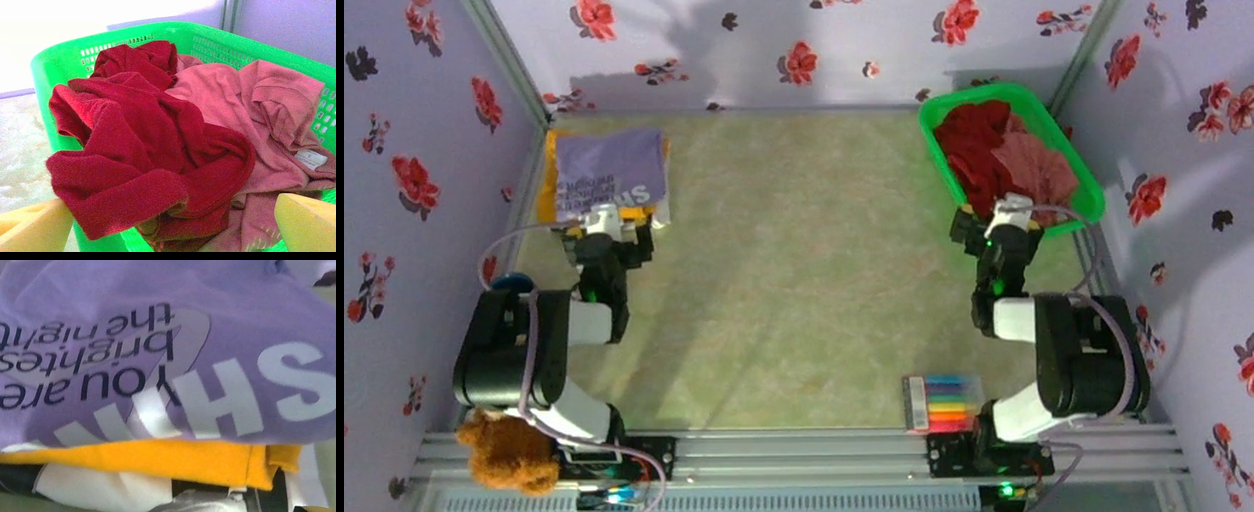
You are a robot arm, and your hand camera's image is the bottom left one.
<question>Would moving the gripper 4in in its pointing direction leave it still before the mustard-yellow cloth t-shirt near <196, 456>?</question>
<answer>no</answer>
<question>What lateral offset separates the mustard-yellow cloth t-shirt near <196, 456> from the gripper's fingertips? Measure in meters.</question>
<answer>right by 0.028</answer>
